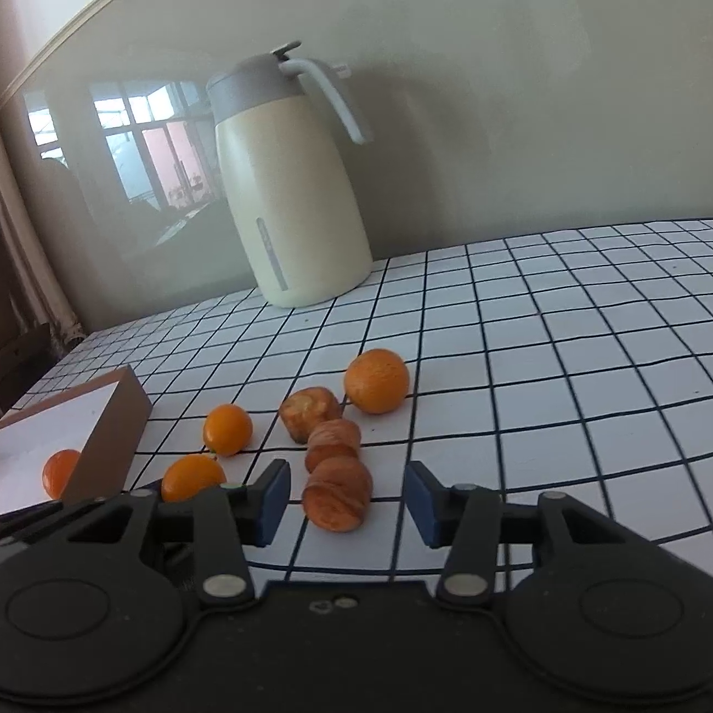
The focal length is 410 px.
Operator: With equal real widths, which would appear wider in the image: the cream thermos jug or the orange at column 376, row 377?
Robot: The orange
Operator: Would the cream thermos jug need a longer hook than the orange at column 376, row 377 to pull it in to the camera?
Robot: Yes
